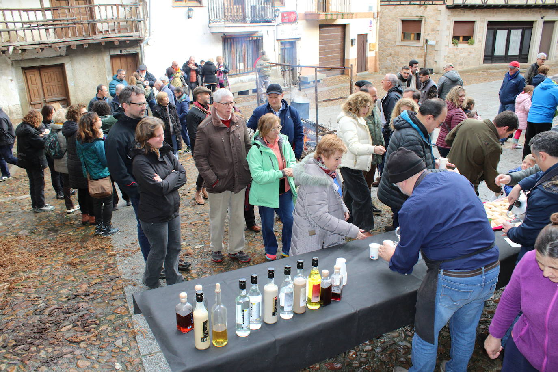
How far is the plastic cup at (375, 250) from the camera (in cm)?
356.2
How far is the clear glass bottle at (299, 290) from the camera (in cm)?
281.2
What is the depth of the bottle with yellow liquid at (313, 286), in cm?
288.5
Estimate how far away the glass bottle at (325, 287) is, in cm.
290.8
